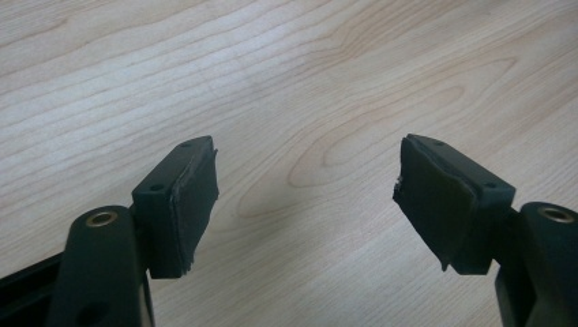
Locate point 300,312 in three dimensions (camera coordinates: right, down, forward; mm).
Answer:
(5, 72, 142)

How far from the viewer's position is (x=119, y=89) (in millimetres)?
149

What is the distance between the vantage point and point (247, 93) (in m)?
0.159

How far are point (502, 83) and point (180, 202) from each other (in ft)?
0.685

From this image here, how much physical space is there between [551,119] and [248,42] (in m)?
0.197

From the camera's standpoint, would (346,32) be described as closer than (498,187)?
No

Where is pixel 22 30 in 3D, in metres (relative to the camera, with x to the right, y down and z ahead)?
(-0.133, -0.066, 0.147)

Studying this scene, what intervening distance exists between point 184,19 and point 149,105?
5.3 centimetres

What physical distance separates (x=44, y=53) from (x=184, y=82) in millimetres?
69

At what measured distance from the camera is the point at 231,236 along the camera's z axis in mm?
143

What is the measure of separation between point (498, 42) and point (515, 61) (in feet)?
0.056

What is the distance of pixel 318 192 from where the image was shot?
0.155m

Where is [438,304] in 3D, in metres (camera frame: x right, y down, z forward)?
(0.078, 0.073, 0.153)

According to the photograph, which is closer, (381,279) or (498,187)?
(498,187)

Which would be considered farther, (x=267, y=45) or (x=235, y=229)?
(x=267, y=45)

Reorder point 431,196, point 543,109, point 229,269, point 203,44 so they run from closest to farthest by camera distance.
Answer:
point 431,196, point 229,269, point 203,44, point 543,109

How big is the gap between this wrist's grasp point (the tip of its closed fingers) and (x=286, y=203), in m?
0.050

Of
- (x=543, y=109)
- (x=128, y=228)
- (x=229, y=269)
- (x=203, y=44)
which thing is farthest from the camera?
(x=543, y=109)

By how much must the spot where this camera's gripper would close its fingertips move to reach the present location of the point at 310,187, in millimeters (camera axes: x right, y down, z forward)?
(6, 17, 47)

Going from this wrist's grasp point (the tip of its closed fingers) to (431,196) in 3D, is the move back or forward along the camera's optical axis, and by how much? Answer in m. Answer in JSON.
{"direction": "back", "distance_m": 0.019}

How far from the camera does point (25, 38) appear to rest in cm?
14.6

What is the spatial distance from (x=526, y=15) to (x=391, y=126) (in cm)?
13.7

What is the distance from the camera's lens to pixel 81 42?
15.0 centimetres

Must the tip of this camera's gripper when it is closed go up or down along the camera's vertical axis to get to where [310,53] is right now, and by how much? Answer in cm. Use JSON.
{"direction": "up", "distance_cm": 5.9}

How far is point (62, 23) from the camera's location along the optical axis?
15.0 centimetres

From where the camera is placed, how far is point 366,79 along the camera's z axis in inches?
6.80

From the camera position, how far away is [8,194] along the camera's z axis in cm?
13.2
